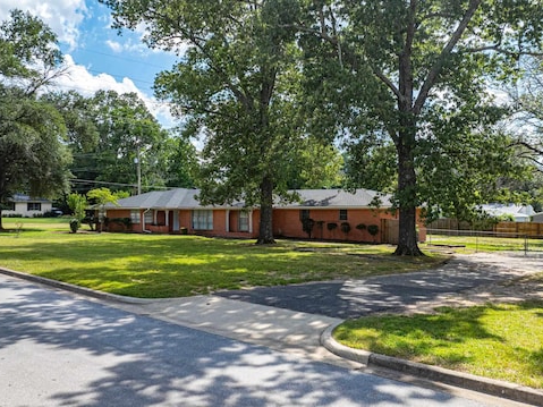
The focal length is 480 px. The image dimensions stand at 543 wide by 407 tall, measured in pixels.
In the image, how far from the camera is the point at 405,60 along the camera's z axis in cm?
1854

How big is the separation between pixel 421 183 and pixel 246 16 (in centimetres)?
1282

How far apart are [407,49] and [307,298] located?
12547 millimetres

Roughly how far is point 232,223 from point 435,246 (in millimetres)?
14689

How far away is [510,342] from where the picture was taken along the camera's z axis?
20.1ft

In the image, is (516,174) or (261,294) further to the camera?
(516,174)

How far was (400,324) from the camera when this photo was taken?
23.8 feet

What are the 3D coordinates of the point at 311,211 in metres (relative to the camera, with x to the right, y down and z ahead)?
(2.65, 0.53, 31.68)

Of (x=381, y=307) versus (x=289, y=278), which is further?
(x=289, y=278)

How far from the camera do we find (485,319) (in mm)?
7606

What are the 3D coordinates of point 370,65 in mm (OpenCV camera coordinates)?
(3635, -5092, 17438)

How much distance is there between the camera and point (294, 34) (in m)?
18.8

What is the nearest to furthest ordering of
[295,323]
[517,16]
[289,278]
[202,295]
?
[295,323] < [202,295] < [289,278] < [517,16]

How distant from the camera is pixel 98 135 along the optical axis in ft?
140

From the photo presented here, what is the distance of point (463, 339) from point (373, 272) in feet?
25.8

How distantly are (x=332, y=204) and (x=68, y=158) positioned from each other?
24.3 meters

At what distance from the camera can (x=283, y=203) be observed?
30.8m

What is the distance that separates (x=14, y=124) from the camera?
35.0 metres

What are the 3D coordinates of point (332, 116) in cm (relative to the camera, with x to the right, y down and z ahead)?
(222, -316, 1720)

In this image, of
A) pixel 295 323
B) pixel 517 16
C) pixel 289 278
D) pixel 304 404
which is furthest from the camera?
pixel 517 16

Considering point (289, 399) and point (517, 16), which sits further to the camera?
point (517, 16)

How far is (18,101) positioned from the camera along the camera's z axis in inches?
1391

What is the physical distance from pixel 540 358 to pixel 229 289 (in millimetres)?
6789
